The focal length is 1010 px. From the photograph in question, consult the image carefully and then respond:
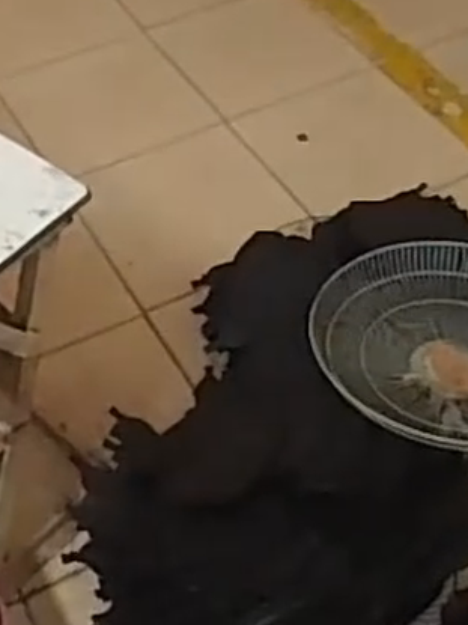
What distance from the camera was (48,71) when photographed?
2.517m

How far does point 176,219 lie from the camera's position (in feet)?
6.772

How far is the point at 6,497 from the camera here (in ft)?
4.772

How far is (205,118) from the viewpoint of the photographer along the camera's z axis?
232.8 centimetres

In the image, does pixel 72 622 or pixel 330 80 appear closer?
pixel 72 622

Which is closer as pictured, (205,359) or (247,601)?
(247,601)

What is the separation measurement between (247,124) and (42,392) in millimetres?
861

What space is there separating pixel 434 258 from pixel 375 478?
1.562 feet

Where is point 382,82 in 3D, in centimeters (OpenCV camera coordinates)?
(33.8, -52.6, 231.6)

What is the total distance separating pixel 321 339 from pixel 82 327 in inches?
19.05

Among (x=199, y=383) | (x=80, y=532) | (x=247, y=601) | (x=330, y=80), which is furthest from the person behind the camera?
(x=330, y=80)

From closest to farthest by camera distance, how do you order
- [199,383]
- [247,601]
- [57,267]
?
[247,601]
[199,383]
[57,267]

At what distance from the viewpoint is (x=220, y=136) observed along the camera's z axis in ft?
7.443

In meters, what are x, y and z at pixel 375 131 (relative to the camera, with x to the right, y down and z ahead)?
(0.301, -0.388, 2.180)

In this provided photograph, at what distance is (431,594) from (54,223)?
748 mm

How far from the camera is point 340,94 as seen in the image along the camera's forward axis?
231.5 cm

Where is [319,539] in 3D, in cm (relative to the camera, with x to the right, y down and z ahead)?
(11.1, 29.7, 135.2)

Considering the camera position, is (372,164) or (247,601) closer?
(247,601)

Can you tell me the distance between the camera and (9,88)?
243.4 centimetres

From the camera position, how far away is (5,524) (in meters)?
1.447

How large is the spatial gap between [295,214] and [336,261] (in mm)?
311

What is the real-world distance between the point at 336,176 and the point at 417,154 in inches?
6.69

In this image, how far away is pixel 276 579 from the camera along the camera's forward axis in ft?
4.385
